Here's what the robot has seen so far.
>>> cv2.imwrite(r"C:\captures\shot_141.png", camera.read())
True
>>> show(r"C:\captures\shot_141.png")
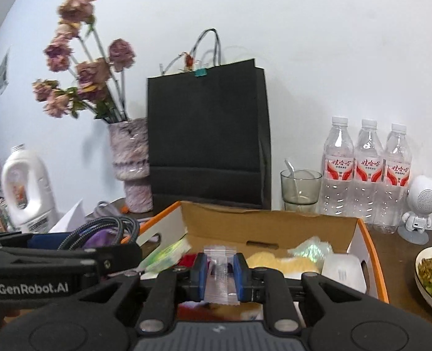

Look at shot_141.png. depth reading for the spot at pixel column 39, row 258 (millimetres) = 83
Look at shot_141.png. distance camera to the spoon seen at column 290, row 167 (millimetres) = 488
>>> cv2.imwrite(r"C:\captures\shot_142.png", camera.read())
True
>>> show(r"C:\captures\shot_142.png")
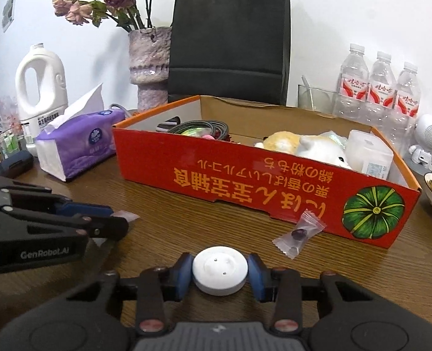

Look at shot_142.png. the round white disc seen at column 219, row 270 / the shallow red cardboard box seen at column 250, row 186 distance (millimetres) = 87
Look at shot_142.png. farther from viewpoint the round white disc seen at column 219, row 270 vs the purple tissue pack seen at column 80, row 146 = purple tissue pack
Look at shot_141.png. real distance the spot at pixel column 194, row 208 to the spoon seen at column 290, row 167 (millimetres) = 229
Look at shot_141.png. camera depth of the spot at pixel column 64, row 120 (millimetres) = 812
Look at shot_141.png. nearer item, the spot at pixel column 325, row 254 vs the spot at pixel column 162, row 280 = spot at pixel column 162, row 280
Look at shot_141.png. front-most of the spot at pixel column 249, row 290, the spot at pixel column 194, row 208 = spot at pixel column 249, row 290
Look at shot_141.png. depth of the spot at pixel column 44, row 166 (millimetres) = 396
